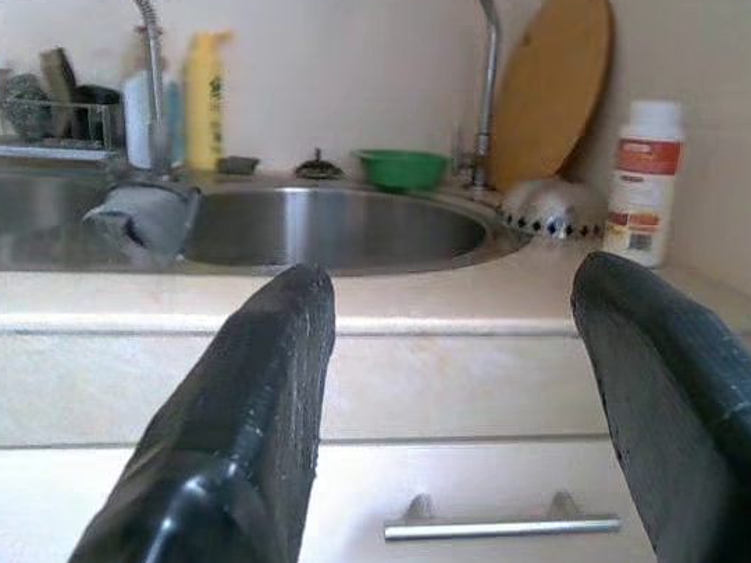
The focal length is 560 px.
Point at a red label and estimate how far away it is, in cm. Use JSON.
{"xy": [650, 156], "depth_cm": 44.8}
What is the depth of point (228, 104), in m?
0.848
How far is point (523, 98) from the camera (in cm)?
79.6
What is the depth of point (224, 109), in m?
0.847
